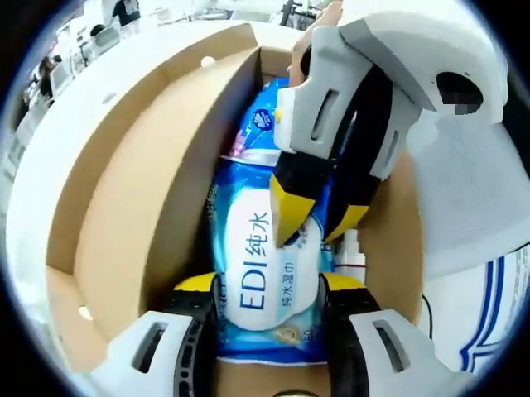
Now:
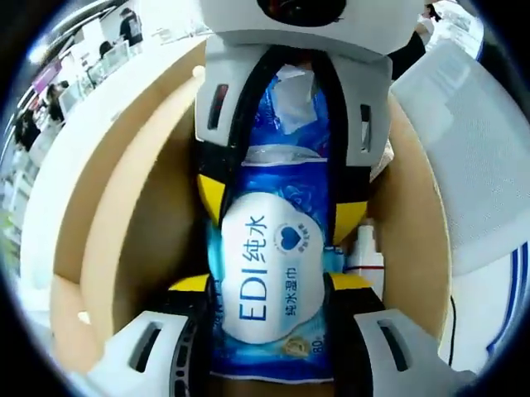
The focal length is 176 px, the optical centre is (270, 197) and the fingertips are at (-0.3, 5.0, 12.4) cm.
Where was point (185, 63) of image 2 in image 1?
[195, 52]
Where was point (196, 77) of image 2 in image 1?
[206, 68]
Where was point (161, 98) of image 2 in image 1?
[165, 84]
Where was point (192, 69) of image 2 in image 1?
[201, 59]
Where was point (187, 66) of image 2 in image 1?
[196, 55]
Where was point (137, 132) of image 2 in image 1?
[139, 116]
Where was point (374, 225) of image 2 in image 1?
[358, 229]
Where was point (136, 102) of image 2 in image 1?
[139, 87]
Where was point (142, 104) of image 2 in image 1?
[145, 88]
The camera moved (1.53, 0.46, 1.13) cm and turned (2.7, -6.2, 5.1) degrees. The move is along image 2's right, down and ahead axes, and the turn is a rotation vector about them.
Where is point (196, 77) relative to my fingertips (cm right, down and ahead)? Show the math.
Same point in image 1: (206, 68)
Lens distortion: too large to triangulate
Estimated depth ~ 18.0 cm
Right of the camera ~ -10.0 cm
Down from the camera ~ -16.2 cm
From the fingertips = (right, down, depth) - fingertips = (-10.0, -16.2, 18.0) - (-0.3, 5.0, 12.4) = (-9.7, -21.2, 5.6) cm
Between the fingers? no
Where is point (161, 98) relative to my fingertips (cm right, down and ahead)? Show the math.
Same point in image 1: (165, 84)
Lens distortion: too large to triangulate
Estimated depth ~ 19.4 cm
Right of the camera ~ -16.3 cm
Down from the camera ~ -14.8 cm
From the fingertips = (right, down, depth) - fingertips = (-16.3, -14.8, 19.4) - (-0.3, 5.0, 12.4) = (-16.0, -19.8, 7.0) cm
Between the fingers? no
